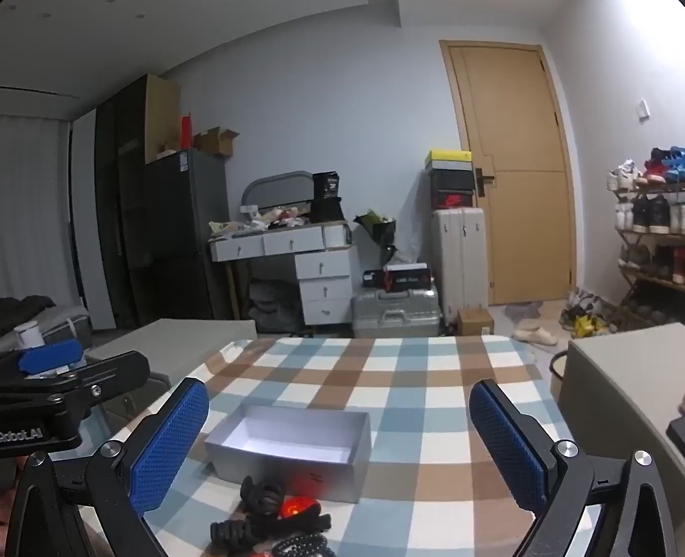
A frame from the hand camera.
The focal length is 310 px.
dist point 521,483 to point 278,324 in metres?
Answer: 2.16
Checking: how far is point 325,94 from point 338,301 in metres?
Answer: 1.61
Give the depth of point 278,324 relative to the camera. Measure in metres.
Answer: 2.15
